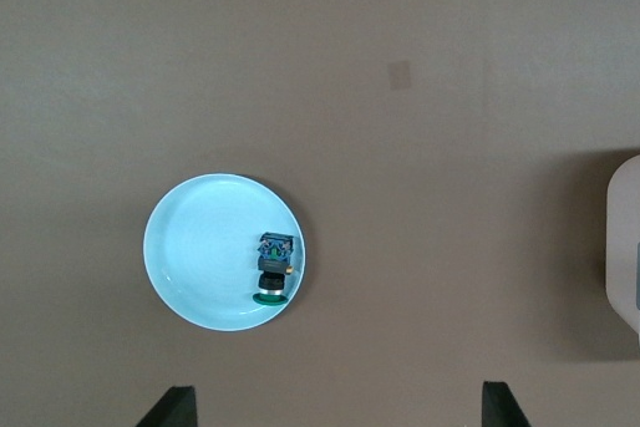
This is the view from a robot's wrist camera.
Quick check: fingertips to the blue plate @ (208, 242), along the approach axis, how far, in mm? roughly 399 mm
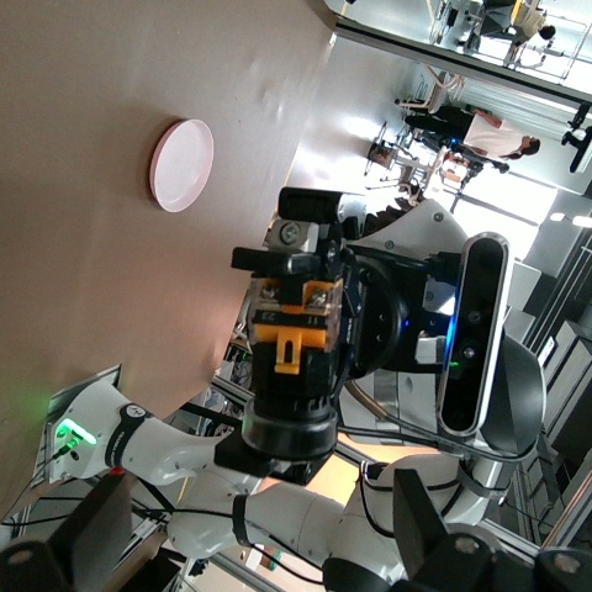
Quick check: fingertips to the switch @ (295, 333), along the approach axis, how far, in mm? roughly 70 mm
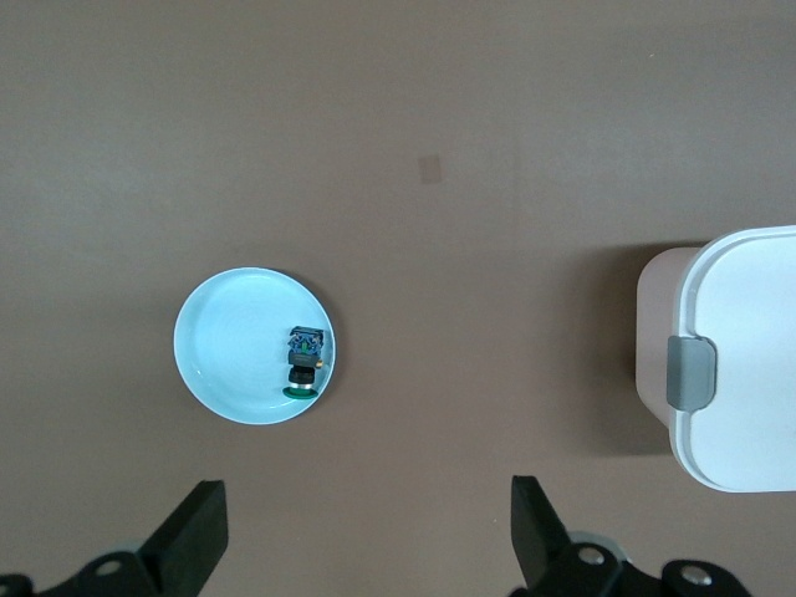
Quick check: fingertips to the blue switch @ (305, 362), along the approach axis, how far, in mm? roughly 373 mm
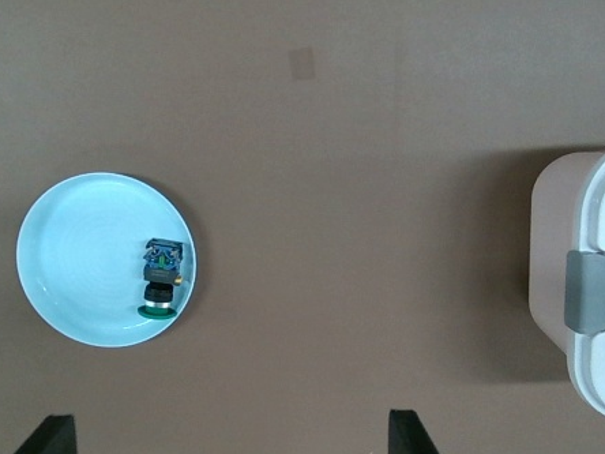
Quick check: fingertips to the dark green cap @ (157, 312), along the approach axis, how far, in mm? roughly 371 mm
